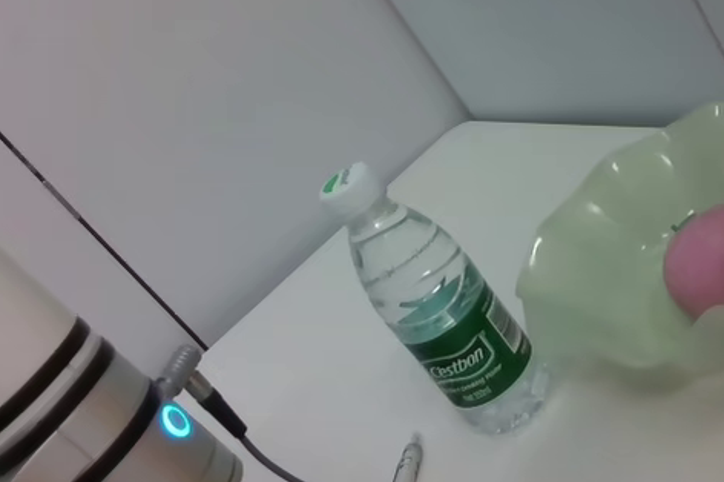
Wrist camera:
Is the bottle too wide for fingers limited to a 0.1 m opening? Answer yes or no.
No.
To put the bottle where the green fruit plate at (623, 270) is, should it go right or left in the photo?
right
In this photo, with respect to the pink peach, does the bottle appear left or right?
left
